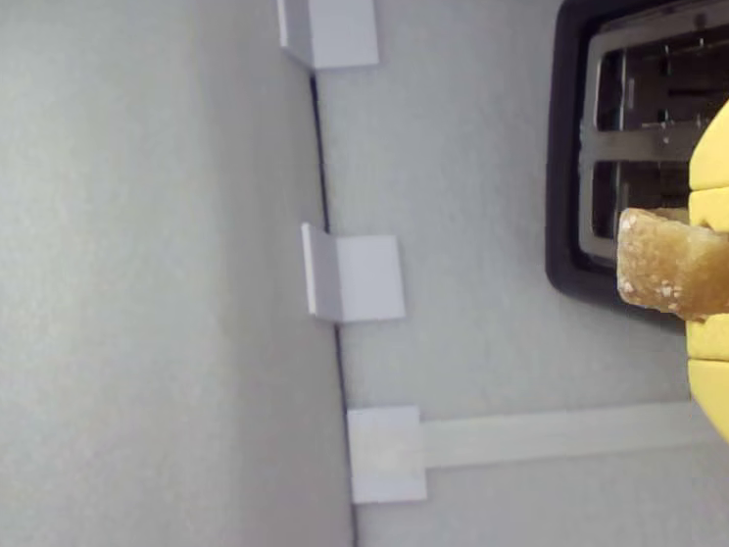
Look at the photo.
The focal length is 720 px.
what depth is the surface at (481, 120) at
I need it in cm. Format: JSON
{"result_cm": 68.5}
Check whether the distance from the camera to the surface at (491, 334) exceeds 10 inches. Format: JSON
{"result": true}
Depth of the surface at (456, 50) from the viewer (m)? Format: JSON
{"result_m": 0.694}
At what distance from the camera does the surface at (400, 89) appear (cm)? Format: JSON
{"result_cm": 67.5}
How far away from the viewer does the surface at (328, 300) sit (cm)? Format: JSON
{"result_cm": 59.0}
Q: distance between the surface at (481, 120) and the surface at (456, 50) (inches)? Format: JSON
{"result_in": 2.8}
